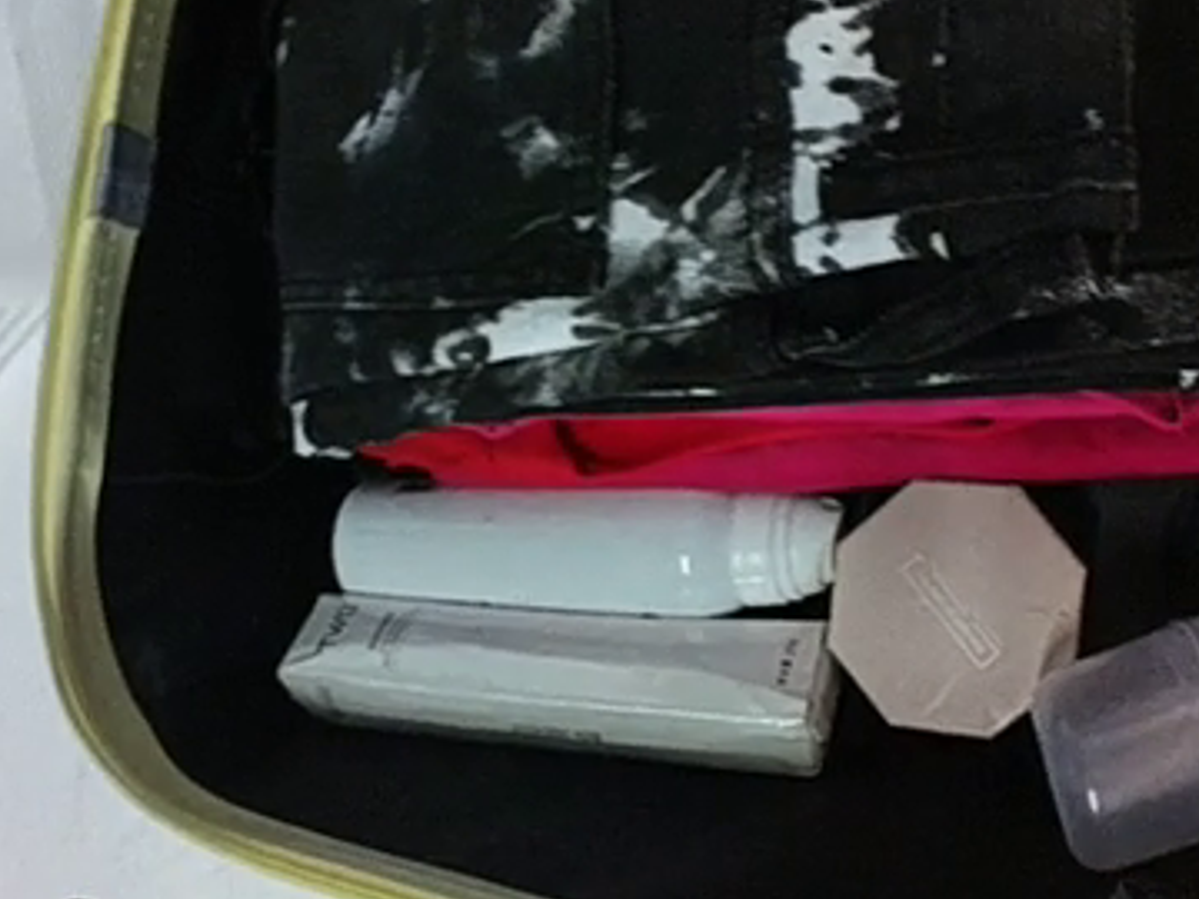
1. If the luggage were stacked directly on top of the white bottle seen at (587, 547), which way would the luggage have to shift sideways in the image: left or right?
right
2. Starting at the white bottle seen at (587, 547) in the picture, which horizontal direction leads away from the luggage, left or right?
right
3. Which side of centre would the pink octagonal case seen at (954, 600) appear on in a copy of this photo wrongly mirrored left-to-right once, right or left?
left
